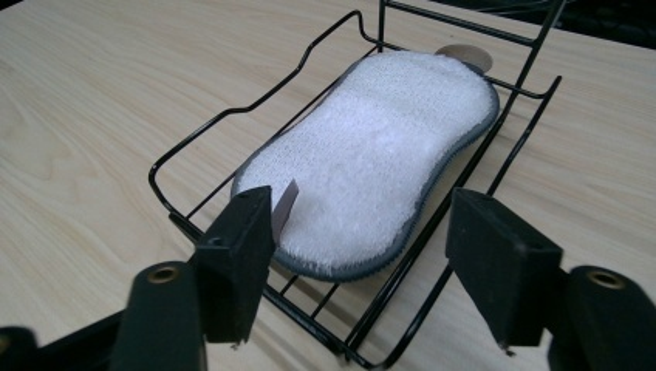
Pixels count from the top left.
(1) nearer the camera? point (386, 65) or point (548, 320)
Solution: point (548, 320)
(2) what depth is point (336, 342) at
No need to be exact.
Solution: roughly 5 in
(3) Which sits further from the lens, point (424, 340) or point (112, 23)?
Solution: point (112, 23)
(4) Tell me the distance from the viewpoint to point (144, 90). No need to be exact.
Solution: roughly 12 in
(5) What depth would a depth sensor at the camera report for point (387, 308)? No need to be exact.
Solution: roughly 7 in
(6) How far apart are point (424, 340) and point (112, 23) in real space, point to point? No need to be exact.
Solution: roughly 18 in
